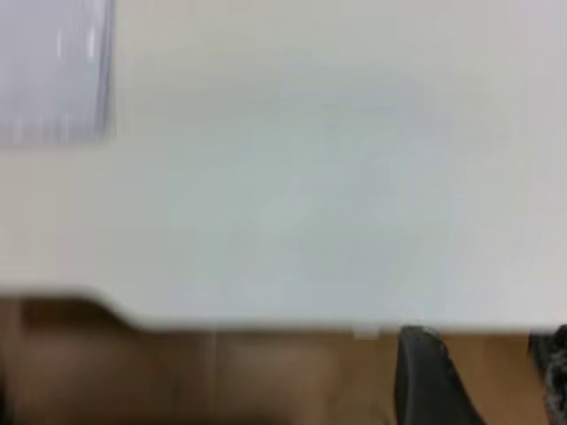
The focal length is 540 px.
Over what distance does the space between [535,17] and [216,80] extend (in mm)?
269

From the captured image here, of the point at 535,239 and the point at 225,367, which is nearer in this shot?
the point at 535,239

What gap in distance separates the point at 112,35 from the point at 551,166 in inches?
14.81

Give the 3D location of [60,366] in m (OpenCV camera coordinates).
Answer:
(-0.453, 0.310, 1.131)

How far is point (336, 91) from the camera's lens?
0.447 meters

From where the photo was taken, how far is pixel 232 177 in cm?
44.1

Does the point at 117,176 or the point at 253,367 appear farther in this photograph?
the point at 253,367

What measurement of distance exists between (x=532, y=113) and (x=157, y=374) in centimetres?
91.7

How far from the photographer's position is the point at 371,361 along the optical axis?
1148 millimetres

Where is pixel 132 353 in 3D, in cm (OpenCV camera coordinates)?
(-30.5, 28.6, 113.3)

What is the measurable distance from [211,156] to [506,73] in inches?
9.86

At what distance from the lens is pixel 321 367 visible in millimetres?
1150

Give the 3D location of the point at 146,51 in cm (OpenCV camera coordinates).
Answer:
(-11.1, -14.0, 45.7)

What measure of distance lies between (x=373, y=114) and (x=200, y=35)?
159mm

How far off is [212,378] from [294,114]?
805 mm

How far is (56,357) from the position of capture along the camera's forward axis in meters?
1.134

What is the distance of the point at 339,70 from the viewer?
1.474 ft

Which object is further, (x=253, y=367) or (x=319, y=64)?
(x=253, y=367)

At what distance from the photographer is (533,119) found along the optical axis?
17.27 inches

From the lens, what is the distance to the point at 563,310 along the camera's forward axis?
41.8cm

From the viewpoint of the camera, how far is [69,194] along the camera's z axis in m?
0.443
